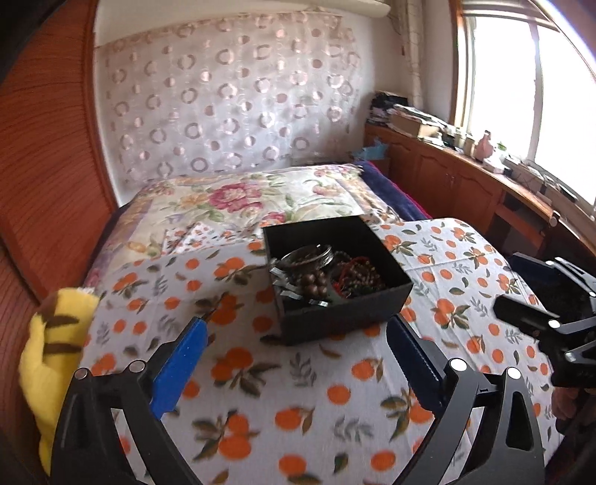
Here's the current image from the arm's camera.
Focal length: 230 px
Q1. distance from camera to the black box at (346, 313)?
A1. 7.6 inches

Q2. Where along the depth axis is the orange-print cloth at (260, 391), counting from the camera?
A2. 6.8 inches

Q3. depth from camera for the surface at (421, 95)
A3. 58.7 inches

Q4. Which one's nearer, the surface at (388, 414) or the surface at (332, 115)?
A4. the surface at (388, 414)

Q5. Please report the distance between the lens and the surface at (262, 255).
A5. 12.3 inches

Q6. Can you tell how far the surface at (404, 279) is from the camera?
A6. 8.1 inches

